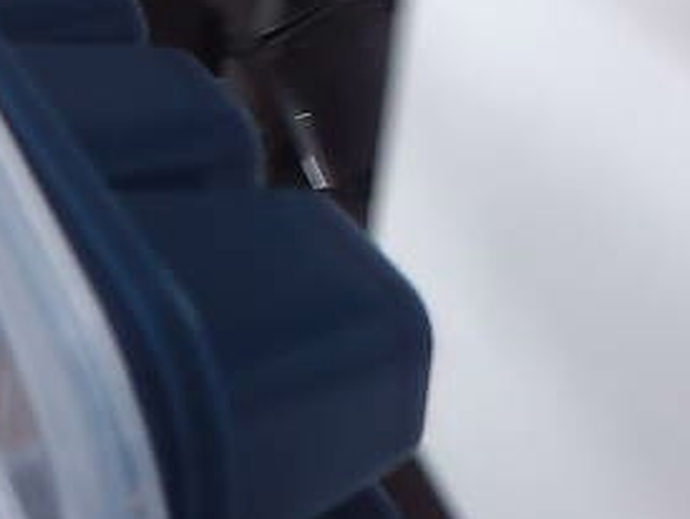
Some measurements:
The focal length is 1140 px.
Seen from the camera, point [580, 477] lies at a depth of 39 cm.
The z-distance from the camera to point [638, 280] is 35 cm.
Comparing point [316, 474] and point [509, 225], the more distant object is point [509, 225].
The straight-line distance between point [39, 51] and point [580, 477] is 30 cm.
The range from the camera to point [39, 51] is 13 cm.
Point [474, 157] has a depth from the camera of 44 cm.
